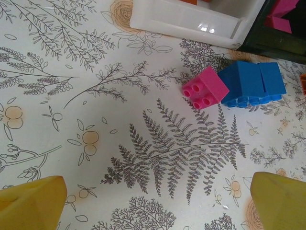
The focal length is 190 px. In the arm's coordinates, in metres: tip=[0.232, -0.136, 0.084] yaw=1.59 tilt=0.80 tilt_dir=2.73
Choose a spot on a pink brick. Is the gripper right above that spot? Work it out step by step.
Pink brick: at (206, 88)
Spot straight below the gripper: (125, 176)
Offset right in the image ≈ 0.065 m
Offset up in the image ≈ 0.076 m
Image right, in the arm's axes = (cos(yaw), sin(yaw)) = (cos(1.59), sin(1.59)) = (-0.019, 1.000)
Image up, in the arm's axes = (-sin(yaw), cos(yaw)) = (-1.000, -0.019)
Move = offset right × image right + offset up × image up = 0.065 × (-0.019, 1.000) + 0.076 × (-1.000, -0.019) = (-0.077, 0.064) m
Goal = tip + move = (0.232, -0.136) + (-0.077, 0.064) = (0.155, -0.072) m
Distance to move = √((-0.077)² + 0.064²) = 0.100 m
Lined up (within 0.02 m)? 0.100 ≥ 0.02, so no
